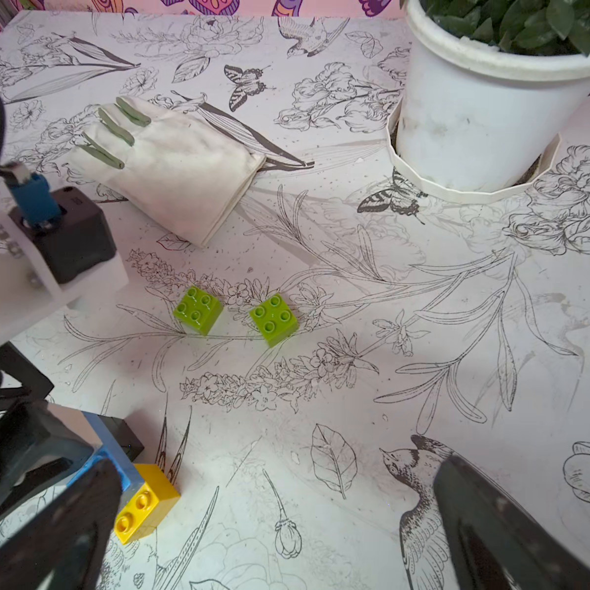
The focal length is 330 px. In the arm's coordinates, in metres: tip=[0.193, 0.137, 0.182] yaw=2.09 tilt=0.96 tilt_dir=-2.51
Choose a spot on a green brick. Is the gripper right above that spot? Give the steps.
Green brick: at (276, 322)
Going straight down, the gripper lands at: (315, 479)
Offset right in the image ≈ -0.028 m
Offset up in the image ≈ 0.109 m
Image right, in the arm's axes = (cos(yaw), sin(yaw)) = (cos(2.09), sin(2.09)) = (-0.496, 0.868)
Image up, in the arm's axes = (-sin(yaw), cos(yaw)) = (-0.868, -0.496)
Move = offset right * image right + offset up * image up = -0.028 * (-0.496, 0.868) + 0.109 * (-0.868, -0.496) = (-0.081, -0.078) m
Target = tip + move = (0.193, 0.137) + (-0.081, -0.078) = (0.112, 0.059) m
Distance to move = sqrt((-0.081)^2 + (-0.078)^2) = 0.112 m
Lined up (within 0.02 m)? 0.112 >= 0.02, so no
